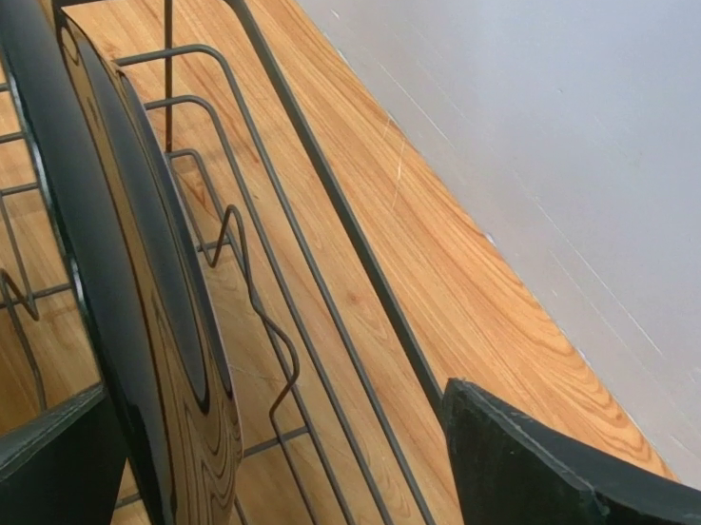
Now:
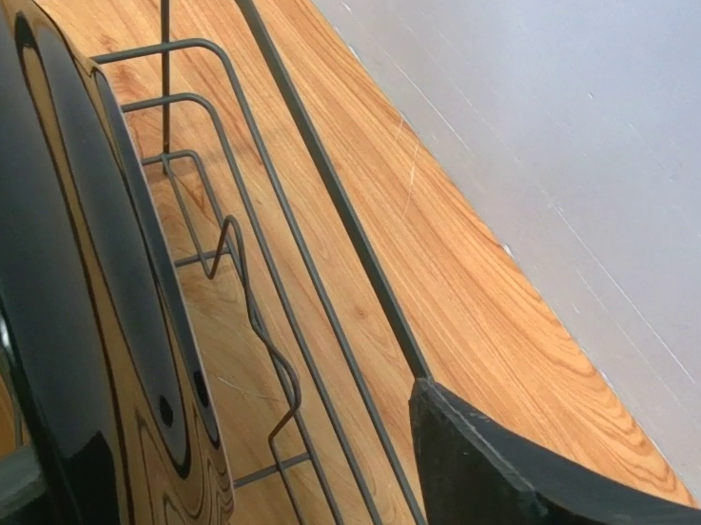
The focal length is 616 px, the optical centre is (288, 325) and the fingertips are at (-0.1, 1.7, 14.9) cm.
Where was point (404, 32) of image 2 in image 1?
[388, 36]
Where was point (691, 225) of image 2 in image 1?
[654, 210]
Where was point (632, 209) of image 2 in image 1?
[601, 196]
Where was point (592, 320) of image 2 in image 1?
[570, 304]
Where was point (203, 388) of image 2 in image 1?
[223, 362]
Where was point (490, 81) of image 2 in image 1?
[468, 80]
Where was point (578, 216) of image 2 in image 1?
[553, 204]
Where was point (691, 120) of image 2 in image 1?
[650, 113]
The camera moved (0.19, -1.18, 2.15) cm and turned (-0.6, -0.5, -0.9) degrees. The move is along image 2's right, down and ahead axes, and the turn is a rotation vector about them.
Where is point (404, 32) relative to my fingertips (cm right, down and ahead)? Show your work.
Match in image 1: (388, 36)
Lens distortion: small
With the camera's turn undone = (388, 36) rotated by (0.6, 0.5, 0.9) degrees = (399, 29)
Shift in x = 399 − 404 = -5 px, too small to triangulate
Depth by eye ≈ 33.7 cm
Right of the camera ≈ 6.4 cm
Down from the camera ≈ -16.2 cm
From the fingertips = (right, down, depth) − fingertips = (6.4, -16.2, 33.7) − (-0.1, 1.7, 14.9) = (6.5, -17.9, 18.8) cm
Between the fingers? no
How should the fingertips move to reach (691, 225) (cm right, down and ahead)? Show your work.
Match in image 1: (654, 210)
Lens distortion: small
With the camera's turn undone = (654, 210) rotated by (0.6, 0.5, 0.9) degrees = (664, 209)
Shift in x = 664 − 691 = -27 px
Pixels from centre = 664 − 288 = 376 px
Depth = (focal length × move right − pixels from centre × move ahead) ÷ shift = (616 × 0.19 − 376 × 2.15) ÷ (-27) = (117.04 − 808.4) ÷ (-27) = -691.36 ÷ (-27) = 25.6 cm
Right of the camera ≈ 17.0 cm
Down from the camera ≈ -4.2 cm
From the fingertips = (right, down, depth) − fingertips = (17.0, -4.2, 25.6) − (-0.1, 1.7, 14.9) = (17.1, -5.9, 10.7) cm
Between the fingers? no
